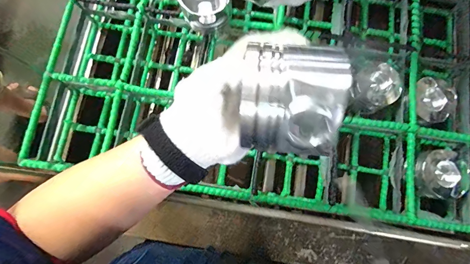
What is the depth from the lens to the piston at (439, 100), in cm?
57.2
